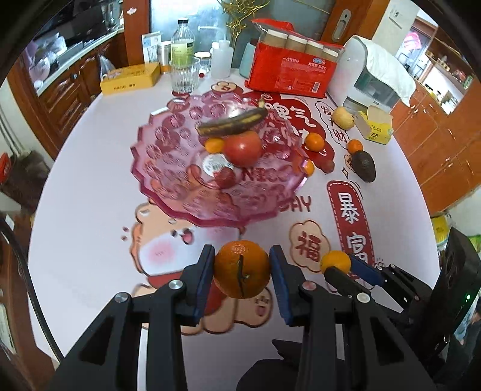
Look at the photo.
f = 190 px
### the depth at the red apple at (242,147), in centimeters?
28.1 centimeters.

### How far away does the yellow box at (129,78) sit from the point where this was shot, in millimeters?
371 millimeters.

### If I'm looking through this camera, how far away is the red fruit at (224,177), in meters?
0.288 meters.

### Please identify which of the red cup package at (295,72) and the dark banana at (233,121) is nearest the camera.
The dark banana.

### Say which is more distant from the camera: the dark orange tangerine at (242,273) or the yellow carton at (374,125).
The yellow carton.

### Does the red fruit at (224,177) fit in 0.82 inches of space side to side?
No.

